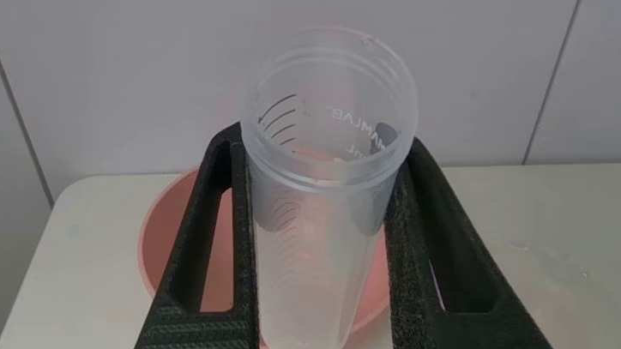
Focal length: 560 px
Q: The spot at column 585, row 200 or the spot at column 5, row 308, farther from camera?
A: the spot at column 5, row 308
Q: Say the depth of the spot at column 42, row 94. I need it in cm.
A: roughly 38.9 centimeters
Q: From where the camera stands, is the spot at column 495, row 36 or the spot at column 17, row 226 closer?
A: the spot at column 495, row 36
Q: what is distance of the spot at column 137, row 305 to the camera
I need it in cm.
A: roughly 36.6 centimeters
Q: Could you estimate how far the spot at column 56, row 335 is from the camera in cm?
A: roughly 34.5 centimeters
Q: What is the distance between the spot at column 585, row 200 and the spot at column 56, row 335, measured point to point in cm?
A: roughly 39.4 centimeters
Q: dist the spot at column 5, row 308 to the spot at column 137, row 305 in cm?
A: roughly 28.5 centimeters
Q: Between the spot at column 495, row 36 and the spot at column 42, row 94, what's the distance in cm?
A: roughly 32.7 centimeters
